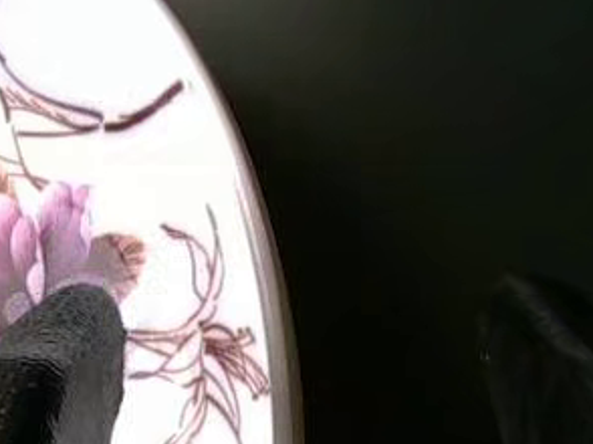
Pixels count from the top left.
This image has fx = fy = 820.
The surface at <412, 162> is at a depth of 5.5 inches.
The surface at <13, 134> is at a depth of 6.0 inches.
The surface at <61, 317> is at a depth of 3.4 inches.
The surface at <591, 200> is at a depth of 5.1 inches.
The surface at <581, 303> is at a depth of 3.7 inches.
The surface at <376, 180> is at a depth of 5.5 inches.
